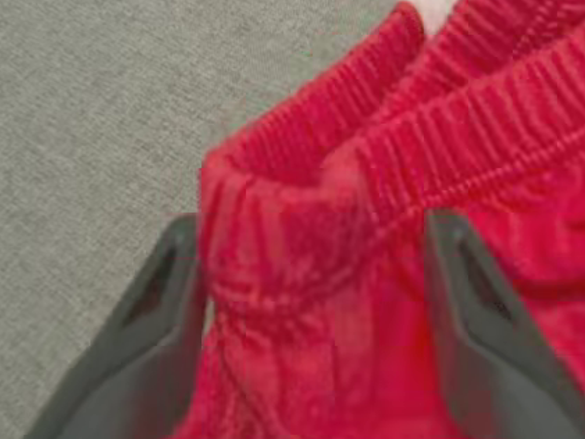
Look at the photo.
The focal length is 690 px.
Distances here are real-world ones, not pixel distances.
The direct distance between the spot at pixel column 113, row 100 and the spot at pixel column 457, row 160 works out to 4.2 in.
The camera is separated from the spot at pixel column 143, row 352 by 3.3 in.
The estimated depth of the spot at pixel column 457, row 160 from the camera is 5.0 in.
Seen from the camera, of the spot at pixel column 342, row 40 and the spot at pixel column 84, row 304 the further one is the spot at pixel column 342, row 40.
